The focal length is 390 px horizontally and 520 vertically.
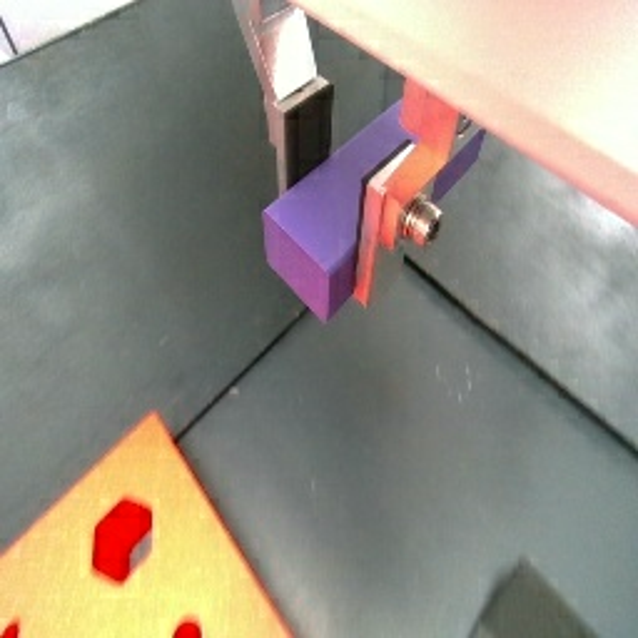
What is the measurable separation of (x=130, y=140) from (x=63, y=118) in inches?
1.55

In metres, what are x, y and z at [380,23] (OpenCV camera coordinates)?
(0.013, -0.042, 0.072)

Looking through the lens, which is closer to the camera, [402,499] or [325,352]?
[402,499]

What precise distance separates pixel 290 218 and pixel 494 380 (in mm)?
235

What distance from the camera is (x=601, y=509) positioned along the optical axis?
264 mm

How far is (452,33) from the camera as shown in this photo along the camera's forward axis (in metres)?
0.066

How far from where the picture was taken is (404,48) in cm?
7.0

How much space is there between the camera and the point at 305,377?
1.042ft

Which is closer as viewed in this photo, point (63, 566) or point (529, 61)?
point (529, 61)

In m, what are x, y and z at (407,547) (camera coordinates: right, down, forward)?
(0.064, 0.112, 0.257)

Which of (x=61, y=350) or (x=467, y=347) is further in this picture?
(x=467, y=347)

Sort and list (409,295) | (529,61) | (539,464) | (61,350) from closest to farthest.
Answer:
1. (529,61)
2. (61,350)
3. (539,464)
4. (409,295)

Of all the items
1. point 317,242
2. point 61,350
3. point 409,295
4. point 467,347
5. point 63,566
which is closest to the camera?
point 317,242

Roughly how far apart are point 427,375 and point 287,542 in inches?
5.72

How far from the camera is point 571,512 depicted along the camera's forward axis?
264 mm

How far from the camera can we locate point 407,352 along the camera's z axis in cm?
32.6

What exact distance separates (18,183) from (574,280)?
1.260ft

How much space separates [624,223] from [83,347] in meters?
0.382

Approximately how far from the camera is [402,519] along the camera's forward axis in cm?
26.5

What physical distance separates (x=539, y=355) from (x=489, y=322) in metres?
0.041

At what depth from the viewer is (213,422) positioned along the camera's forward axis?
11.87 inches

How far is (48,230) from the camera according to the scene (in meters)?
0.244

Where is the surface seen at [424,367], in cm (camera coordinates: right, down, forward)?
(9.3, 2.8, 31.9)
